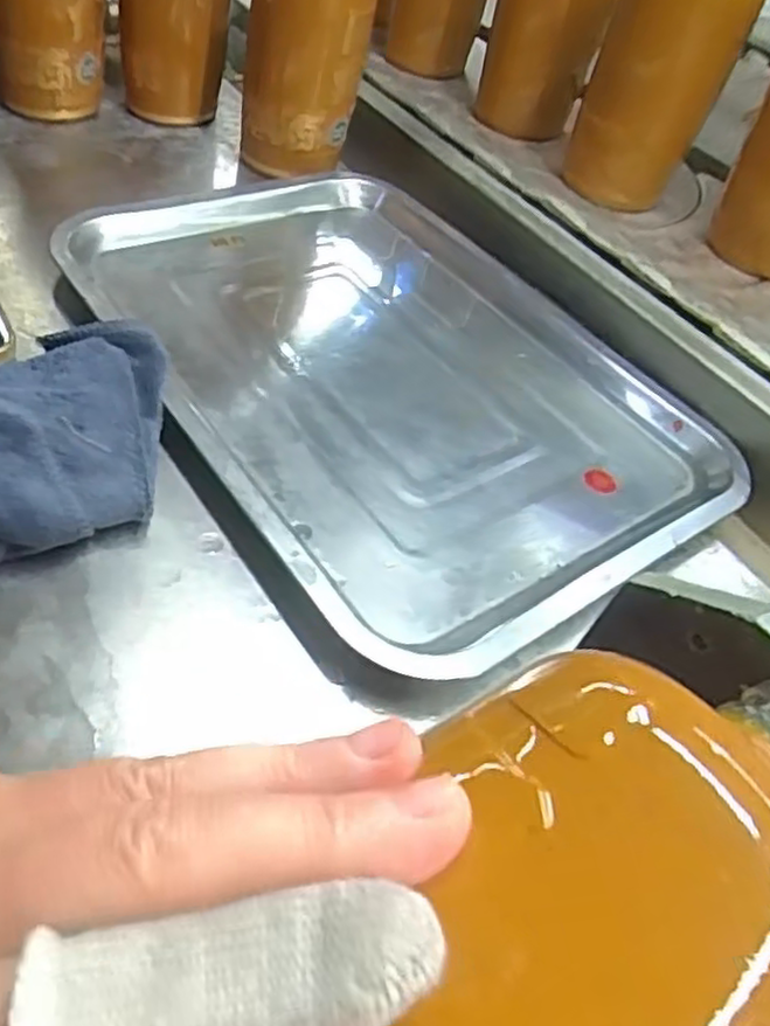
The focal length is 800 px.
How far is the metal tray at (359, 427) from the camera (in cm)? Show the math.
Endpoints: (122, 206), (483, 673)
True span ≈ 33.4 cm
Apparent span = √((483 − 122)² + (673 − 206)²) = 590 px
Depth = focal length × true span / apparent span = 800 × 33.4 / 590 = 45.3 cm
